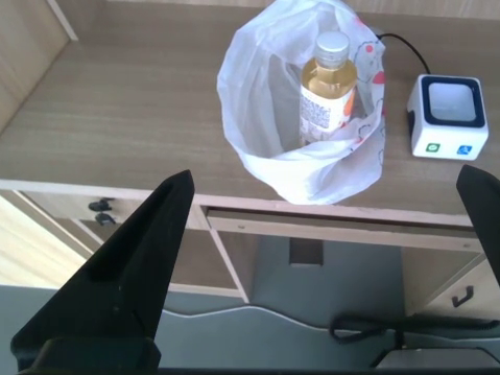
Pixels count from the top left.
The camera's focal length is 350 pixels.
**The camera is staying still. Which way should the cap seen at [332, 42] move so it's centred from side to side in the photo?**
Left

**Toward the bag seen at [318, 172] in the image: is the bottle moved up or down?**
Down

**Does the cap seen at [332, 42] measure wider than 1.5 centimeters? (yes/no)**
Yes

